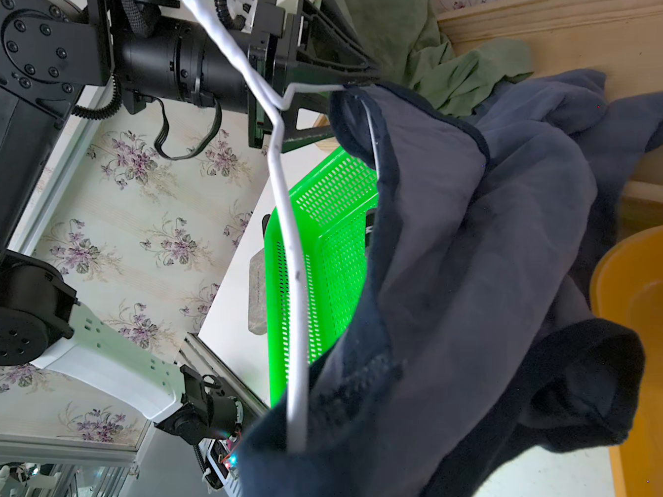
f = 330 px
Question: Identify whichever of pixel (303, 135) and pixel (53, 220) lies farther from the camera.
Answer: Looks like pixel (53, 220).

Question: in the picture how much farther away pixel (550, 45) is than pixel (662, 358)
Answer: Approximately 18.5 cm.

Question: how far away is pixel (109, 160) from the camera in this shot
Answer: That's 65.1 cm.

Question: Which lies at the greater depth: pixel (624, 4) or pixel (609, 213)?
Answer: It would be pixel (624, 4).

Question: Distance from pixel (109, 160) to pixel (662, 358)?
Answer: Just about 84.8 cm.

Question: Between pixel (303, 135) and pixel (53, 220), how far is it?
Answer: Close to 62.2 cm.

